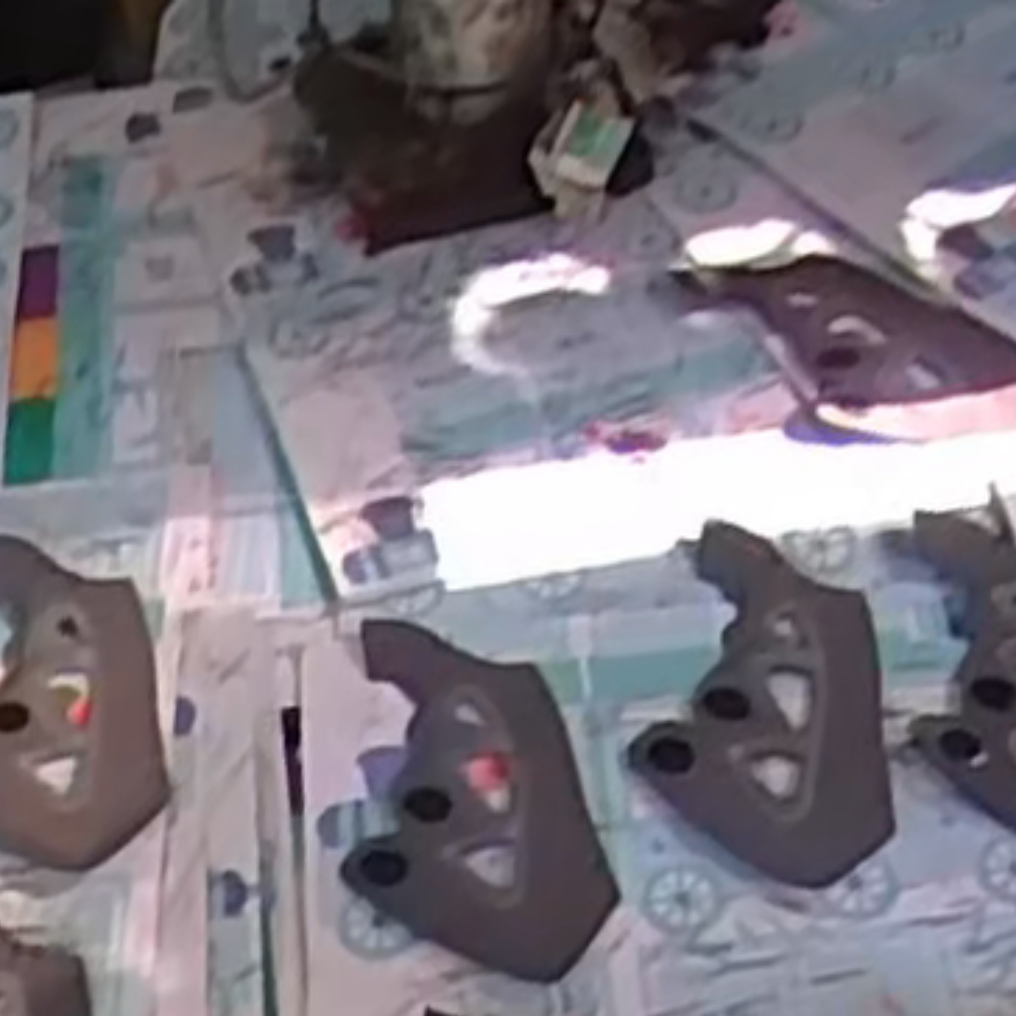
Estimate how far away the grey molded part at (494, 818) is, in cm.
104.6
